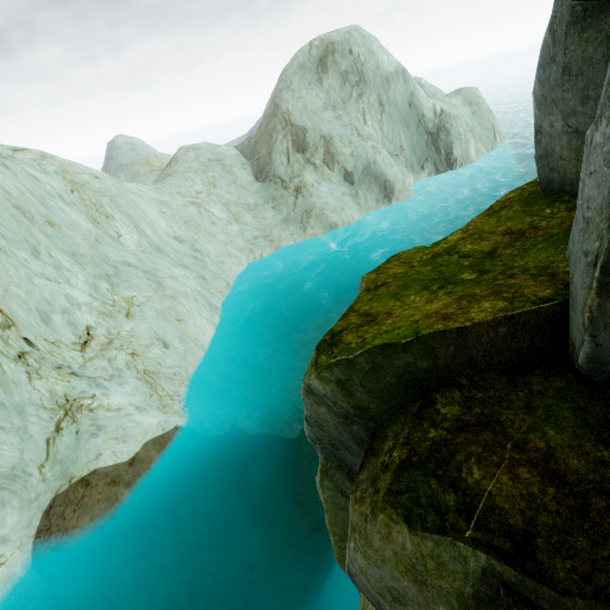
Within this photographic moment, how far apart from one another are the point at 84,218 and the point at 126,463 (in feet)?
36.9

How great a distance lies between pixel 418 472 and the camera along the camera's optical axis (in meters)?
3.64

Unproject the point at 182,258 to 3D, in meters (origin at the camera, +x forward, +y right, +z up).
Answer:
(22.45, -6.99, 2.75)

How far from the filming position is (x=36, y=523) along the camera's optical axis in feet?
38.5

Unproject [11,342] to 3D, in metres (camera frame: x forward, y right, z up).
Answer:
(12.92, -9.31, -1.16)

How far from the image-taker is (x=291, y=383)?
20.7 m

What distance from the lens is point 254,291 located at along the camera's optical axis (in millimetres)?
25141

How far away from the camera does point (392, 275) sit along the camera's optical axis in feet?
21.5

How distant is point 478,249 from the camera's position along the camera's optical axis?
19.6 ft

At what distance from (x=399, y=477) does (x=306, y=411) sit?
7.86 ft

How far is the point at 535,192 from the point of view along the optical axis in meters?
6.65

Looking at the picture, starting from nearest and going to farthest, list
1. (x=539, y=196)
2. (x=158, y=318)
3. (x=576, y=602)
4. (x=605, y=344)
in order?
(x=576, y=602), (x=605, y=344), (x=539, y=196), (x=158, y=318)

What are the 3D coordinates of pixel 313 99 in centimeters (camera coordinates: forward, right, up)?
(3157, 86, 1740)

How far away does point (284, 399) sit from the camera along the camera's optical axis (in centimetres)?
1912

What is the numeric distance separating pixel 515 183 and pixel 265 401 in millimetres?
36554

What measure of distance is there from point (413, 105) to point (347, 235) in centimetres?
1576

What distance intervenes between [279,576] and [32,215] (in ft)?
51.7

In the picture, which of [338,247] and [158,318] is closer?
[158,318]

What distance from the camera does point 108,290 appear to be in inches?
656

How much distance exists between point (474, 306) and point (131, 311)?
1556cm

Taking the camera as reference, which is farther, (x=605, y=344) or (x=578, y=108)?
(x=578, y=108)

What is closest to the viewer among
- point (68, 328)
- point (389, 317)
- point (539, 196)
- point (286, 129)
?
point (389, 317)

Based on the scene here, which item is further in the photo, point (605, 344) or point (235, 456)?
point (235, 456)
